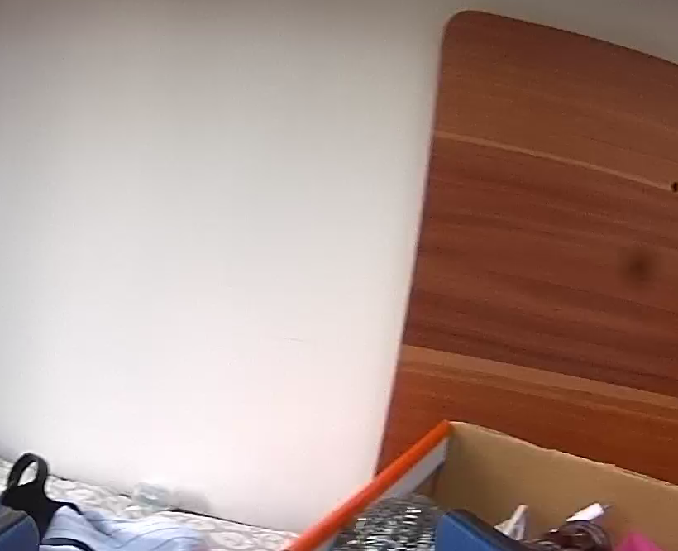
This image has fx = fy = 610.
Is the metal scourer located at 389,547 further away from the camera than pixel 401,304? no
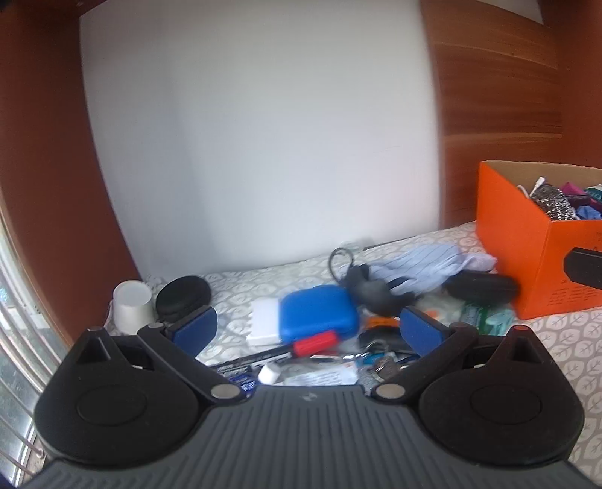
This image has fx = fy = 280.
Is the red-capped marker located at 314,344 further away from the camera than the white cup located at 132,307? no
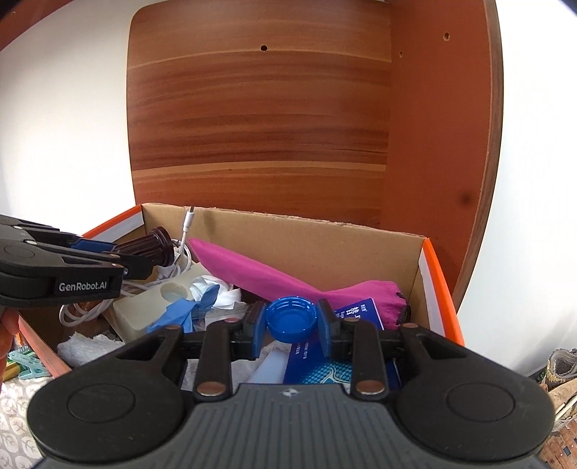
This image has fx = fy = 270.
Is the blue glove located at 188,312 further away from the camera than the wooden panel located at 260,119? no
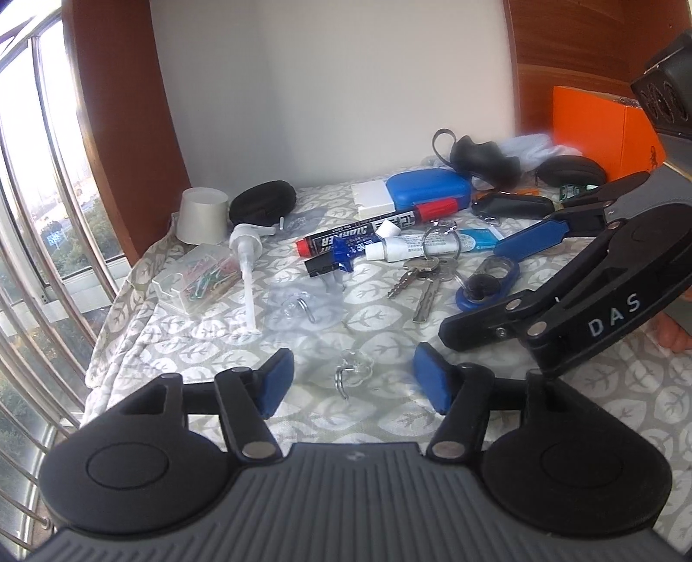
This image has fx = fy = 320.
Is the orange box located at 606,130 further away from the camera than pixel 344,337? yes
